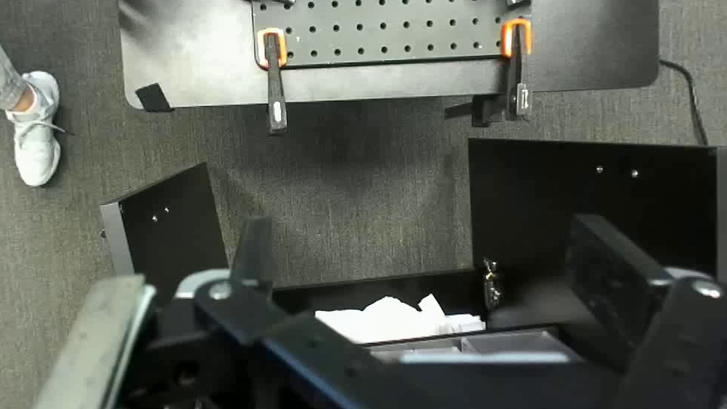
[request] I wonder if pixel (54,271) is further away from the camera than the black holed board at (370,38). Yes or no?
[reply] yes
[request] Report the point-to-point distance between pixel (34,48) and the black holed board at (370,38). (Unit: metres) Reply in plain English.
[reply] Close to 1.02 m.
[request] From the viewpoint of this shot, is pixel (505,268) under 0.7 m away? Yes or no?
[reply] no
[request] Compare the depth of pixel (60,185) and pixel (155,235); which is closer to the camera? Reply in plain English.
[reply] The nearer one is pixel (155,235).
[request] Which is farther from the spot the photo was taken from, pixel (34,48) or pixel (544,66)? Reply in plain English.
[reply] Pixel (34,48), it's more distant.
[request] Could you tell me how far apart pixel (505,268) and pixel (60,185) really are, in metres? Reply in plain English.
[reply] About 1.06 m, straight-line.
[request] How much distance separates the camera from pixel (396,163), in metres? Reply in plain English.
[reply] It's roughly 1.44 m from the lens.
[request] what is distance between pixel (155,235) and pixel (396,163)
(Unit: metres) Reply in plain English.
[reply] Just about 0.86 m.
